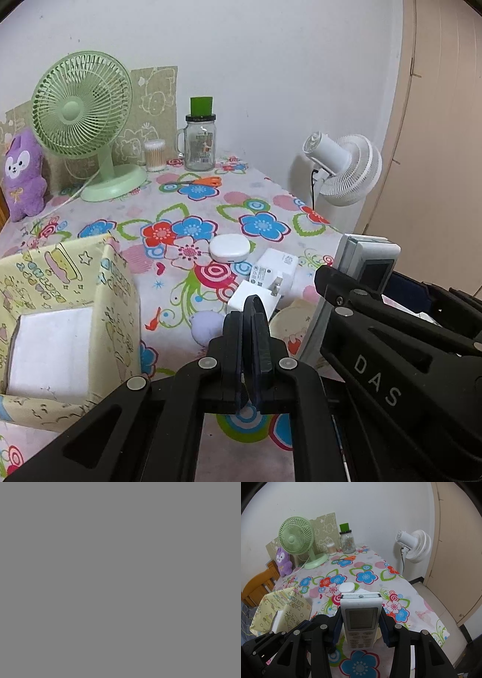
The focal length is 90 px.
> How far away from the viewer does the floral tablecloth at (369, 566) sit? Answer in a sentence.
It's roughly 40 centimetres from the lens.
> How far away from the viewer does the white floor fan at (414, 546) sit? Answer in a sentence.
It's roughly 57 centimetres from the lens.
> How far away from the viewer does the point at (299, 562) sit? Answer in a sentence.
It's roughly 58 centimetres from the lens.
